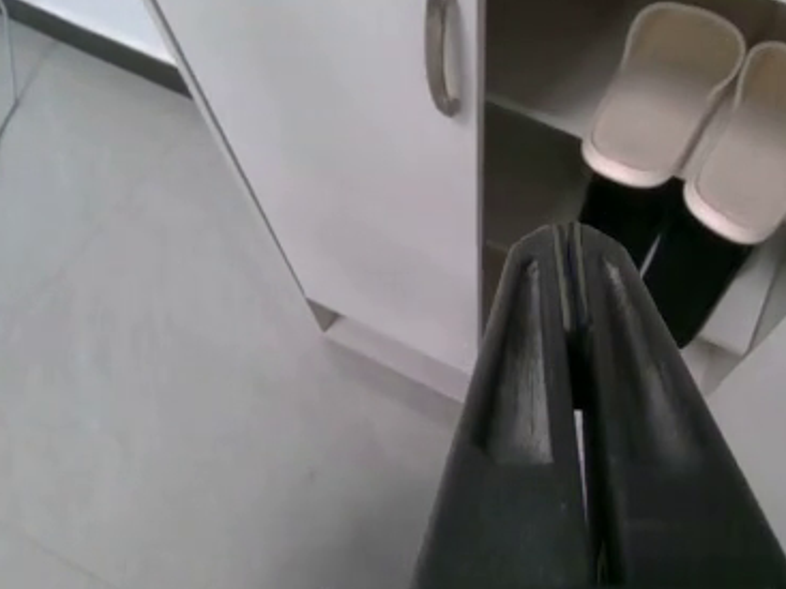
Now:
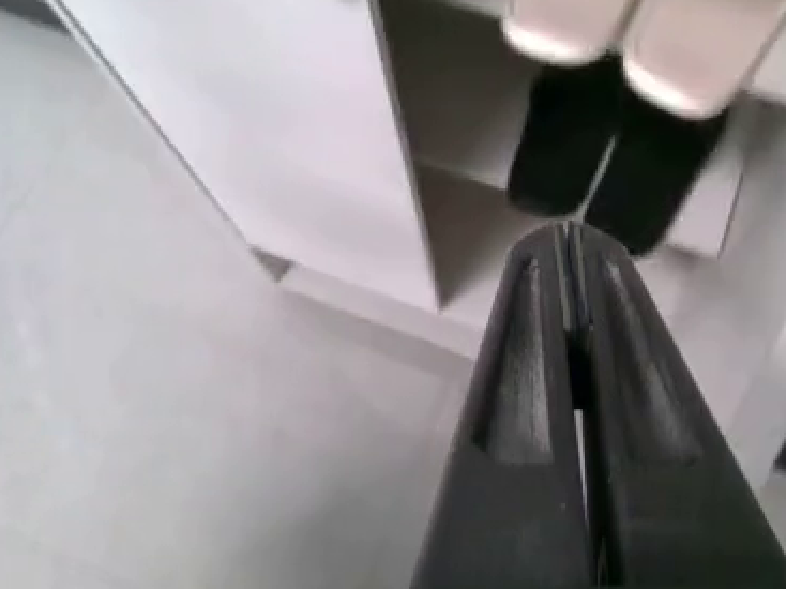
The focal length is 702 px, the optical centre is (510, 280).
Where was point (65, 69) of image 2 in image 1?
[153, 116]
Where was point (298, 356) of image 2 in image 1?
[336, 404]
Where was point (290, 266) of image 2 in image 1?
[337, 319]
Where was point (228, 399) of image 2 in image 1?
[266, 437]
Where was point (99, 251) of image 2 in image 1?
[162, 286]
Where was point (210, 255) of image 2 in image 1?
[264, 300]
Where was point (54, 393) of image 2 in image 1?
[104, 415]
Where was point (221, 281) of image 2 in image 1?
[272, 326]
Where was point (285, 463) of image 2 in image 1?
[313, 505]
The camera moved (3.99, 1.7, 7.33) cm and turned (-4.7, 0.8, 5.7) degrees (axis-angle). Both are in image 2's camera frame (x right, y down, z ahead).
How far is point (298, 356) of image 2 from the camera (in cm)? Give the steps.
Match in image 1: (336, 404)
Lens distortion: small
Without the rotation = (336, 404) rotated by (4.7, -0.8, -5.7) degrees = (338, 363)
Disparity in x = 338 - 298 = 40 px
Pixels from centre = 338 - 510 = -172 px
Depth = (focal length * move right - pixels from centre * move ahead) / disparity = (702 * 3.99 - (-172) * 7.33) / 40 = (2800.98 - (-1260.76)) / 40 = 4061.74 / 40 = 101.5 cm
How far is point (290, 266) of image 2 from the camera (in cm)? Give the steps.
Match in image 1: (337, 319)
Lens distortion: small
Without the rotation = (337, 319) rotated by (4.7, -0.8, -5.7) degrees = (329, 279)
Disparity in x = 329 - 290 = 39 px
Pixels from centre = 329 - 510 = -181 px
Depth = (focal length * move right - pixels from centre * move ahead) / disparity = (702 * 3.99 - (-181) * 7.33) / 39 = (2800.98 - (-1326.73)) / 39 = 4127.71 / 39 = 105.8 cm
